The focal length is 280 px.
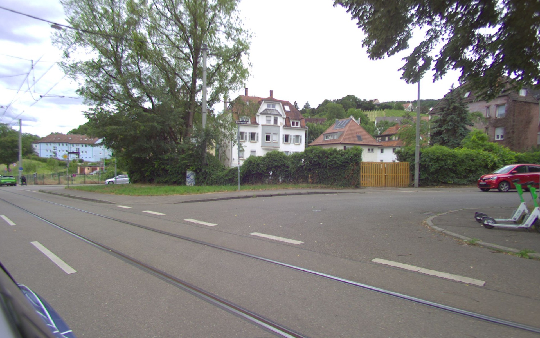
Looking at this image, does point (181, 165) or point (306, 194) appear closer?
point (306, 194)

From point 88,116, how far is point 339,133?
4753cm

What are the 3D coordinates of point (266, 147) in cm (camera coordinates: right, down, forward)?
(17, -353, 5004)

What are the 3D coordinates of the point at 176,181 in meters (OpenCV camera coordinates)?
(-7.19, 1.03, 22.54)

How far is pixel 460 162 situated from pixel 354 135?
40433mm

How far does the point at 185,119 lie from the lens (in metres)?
27.1

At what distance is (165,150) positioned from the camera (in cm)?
2293

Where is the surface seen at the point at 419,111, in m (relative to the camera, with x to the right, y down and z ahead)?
(10.41, -3.74, 18.99)

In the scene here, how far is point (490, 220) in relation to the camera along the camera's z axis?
6.81 metres

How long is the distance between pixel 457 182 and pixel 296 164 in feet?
36.1

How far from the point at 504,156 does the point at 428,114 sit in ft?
112

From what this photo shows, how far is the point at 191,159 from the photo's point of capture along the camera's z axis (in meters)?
21.5

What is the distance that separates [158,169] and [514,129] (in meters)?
45.2

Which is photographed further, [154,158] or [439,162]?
[154,158]

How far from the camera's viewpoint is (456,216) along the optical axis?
348 inches

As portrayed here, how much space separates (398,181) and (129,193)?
58.2 ft

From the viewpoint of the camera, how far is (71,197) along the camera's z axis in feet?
57.2

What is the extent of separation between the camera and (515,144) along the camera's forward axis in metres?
37.8

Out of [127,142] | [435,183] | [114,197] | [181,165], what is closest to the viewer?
[114,197]

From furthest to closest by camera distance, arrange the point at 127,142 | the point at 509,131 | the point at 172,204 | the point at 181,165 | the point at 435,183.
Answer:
the point at 509,131
the point at 127,142
the point at 181,165
the point at 435,183
the point at 172,204

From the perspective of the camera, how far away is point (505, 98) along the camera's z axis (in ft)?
127

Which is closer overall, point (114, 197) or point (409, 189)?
point (114, 197)

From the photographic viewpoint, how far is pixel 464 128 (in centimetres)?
3428
